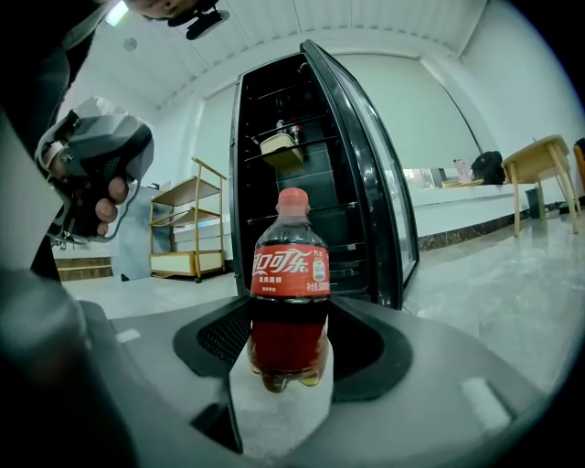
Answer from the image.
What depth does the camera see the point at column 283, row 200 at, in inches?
about 4.8 in
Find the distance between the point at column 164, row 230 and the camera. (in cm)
about 107.2 cm
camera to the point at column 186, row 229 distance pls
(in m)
about 1.125 m
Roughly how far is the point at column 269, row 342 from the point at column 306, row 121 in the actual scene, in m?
about 0.579 m
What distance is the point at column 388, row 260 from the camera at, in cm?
about 21.8 cm
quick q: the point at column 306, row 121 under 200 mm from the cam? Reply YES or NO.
NO
